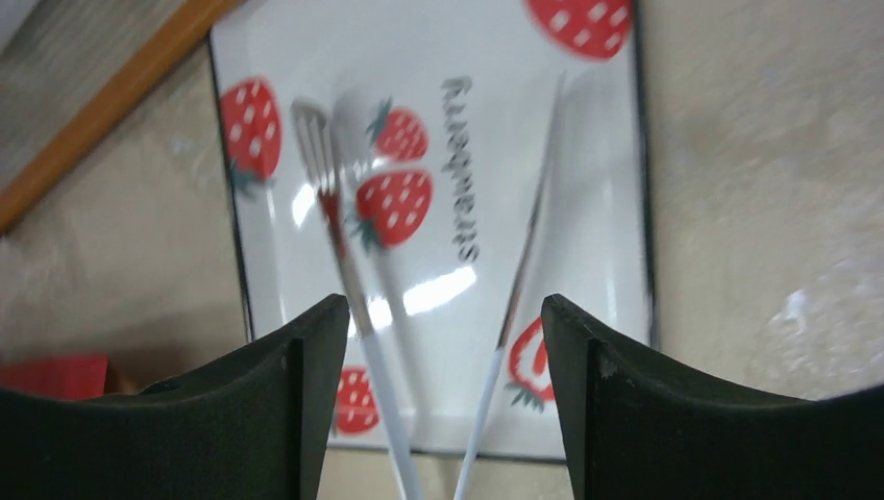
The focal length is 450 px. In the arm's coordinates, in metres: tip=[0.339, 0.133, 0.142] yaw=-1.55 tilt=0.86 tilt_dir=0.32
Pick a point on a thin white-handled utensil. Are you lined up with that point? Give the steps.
Thin white-handled utensil: at (529, 240)
Where the gripper would land if it went straight down: (518, 264)
Error right in the picture ≈ 0.006 m
Error up in the picture ≈ 0.015 m
Picture right, in the arm's axes = (cos(yaw), sin(yaw)) = (cos(-1.55), sin(-1.55)) = (0.021, -1.000)
Picture up, in the arm's axes = (-sin(yaw), cos(yaw)) = (1.000, 0.021)
Move = error right × picture right + error up × picture up = 0.006 × (0.021, -1.000) + 0.015 × (1.000, 0.021) = (0.015, -0.006) m
Goal = tip + move = (0.339, 0.133) + (0.015, -0.006) = (0.354, 0.127) m
Distance to move = √(0.015² + (-0.006)²) = 0.016 m
Lined up (within 0.02 m)? 0.016 < 0.02, so yes
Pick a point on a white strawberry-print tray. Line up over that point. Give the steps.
White strawberry-print tray: at (584, 156)
Where the gripper would land if it went straight down: (518, 264)
Error right in the picture ≈ 0.036 m
Error up in the picture ≈ 0.061 m
Picture right, in the arm's axes = (cos(yaw), sin(yaw)) = (cos(-1.55), sin(-1.55)) = (0.021, -1.000)
Picture up, in the arm's axes = (-sin(yaw), cos(yaw)) = (1.000, 0.021)
Move = error right × picture right + error up × picture up = 0.036 × (0.021, -1.000) + 0.061 × (1.000, 0.021) = (0.062, -0.035) m
Goal = tip + move = (0.339, 0.133) + (0.062, -0.035) = (0.401, 0.098) m
Distance to move = √(0.062² + (-0.035)²) = 0.071 m
Lined up already (within 0.02 m)? 0.071 ≥ 0.02, so no
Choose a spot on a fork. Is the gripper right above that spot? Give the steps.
Fork: at (335, 208)
Where the gripper would land if it went straight down: (518, 264)
Error right in the picture ≈ -0.122 m
Error up in the picture ≈ 0.035 m
Picture right, in the arm's axes = (cos(yaw), sin(yaw)) = (cos(-1.55), sin(-1.55)) = (0.021, -1.000)
Picture up, in the arm's axes = (-sin(yaw), cos(yaw)) = (1.000, 0.021)
Move = error right × picture right + error up × picture up = -0.122 × (0.021, -1.000) + 0.035 × (1.000, 0.021) = (0.032, 0.123) m
Goal = tip + move = (0.339, 0.133) + (0.032, 0.123) = (0.371, 0.256) m
Distance to move = √(0.032² + 0.123²) = 0.127 m
Lined up (within 0.02 m)? 0.127 ≥ 0.02, so no
